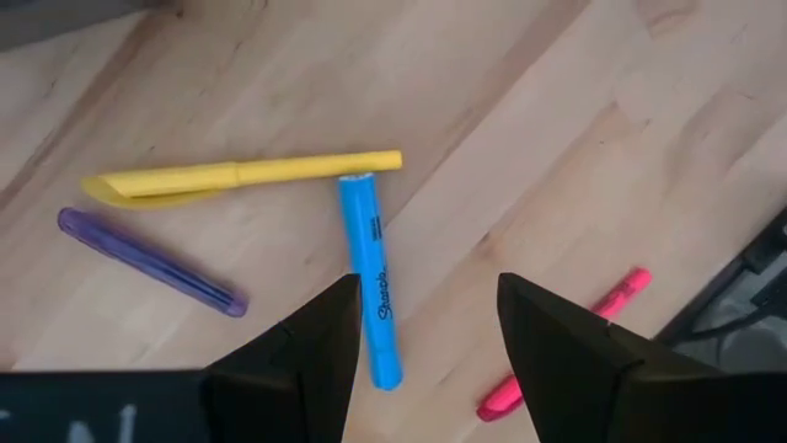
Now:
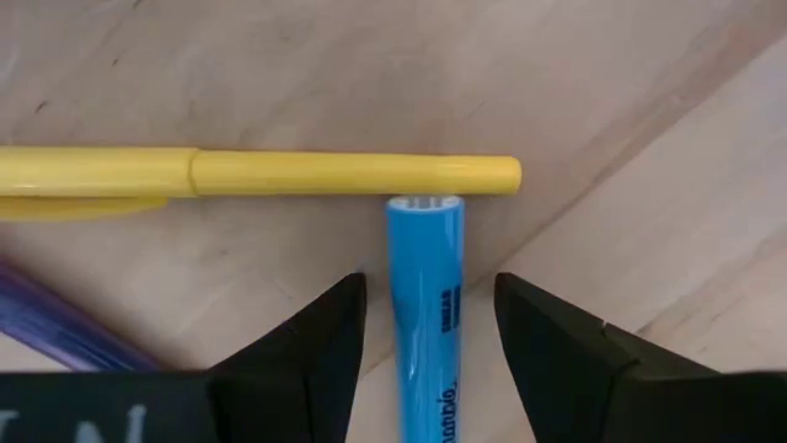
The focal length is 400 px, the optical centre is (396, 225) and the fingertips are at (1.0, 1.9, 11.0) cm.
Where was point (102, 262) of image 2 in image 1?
[185, 229]
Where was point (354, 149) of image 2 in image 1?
[316, 155]
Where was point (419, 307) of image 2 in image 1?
[360, 229]
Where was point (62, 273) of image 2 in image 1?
[164, 237]
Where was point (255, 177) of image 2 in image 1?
[268, 173]
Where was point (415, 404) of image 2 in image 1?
[364, 284]
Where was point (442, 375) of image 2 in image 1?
[376, 265]
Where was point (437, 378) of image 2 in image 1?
[374, 267]
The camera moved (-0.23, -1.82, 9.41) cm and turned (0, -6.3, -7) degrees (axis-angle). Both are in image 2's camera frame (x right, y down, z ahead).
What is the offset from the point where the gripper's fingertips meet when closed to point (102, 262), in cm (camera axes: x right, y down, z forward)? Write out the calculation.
Same point in image 1: (185, 229)
Lens distortion: small
Without the rotation = (185, 229) rotated by (0, 6.3, 7) degrees = (239, 207)
Disparity in x = 239 - 102 = 137 px
Pixels from centre = 239 - 396 = -157 px
Depth = (focal length × move right - pixels from centre × move ahead) / disparity = (400 × (-0.23) - (-157) × 9.41) / 137 = (-92 - (-1477.37)) / 137 = 1385.37 / 137 = 10.1 cm
Right of the camera = (x - centre x) × depth / focal length = (102 - 396) × 10.1 / 400 = -7.4 cm
Down from the camera = (y - centre y) × depth / focal length = (262 - 225) × 10.1 / 400 = 0.9 cm
Offset = (right, down, depth) - fingertips = (-7.4, 0.9, 10.1) - (1.0, 1.9, 11.0) = (-8.4, -1.0, -0.9) cm
Would closing now pinch that exact spot? no
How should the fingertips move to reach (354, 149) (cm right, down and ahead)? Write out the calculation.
Same point in image 1: (316, 155)
Lens distortion: small
Without the rotation = (316, 155) rotated by (0, 6.3, 7) degrees = (370, 150)
Disparity in x = 370 - 354 = 16 px
Pixels from centre = 370 - 396 = -26 px
Depth = (focal length × move right - pixels from centre × move ahead) / disparity = (400 × (-0.23) - (-26) × 9.41) / 16 = (-92 - (-244.66)) / 16 = 152.66 / 16 = 9.5 cm
Right of the camera = (x - centre x) × depth / focal length = (354 - 396) × 9.5 / 400 = -1.0 cm
Down from the camera = (y - centre y) × depth / focal length = (149 - 225) × 9.5 / 400 = -1.8 cm
Offset = (right, down, depth) - fingertips = (-1.0, -1.8, 9.5) - (1.0, 1.9, 11.0) = (-2.0, -3.7, -1.5) cm
Would closing now pinch that exact spot? no
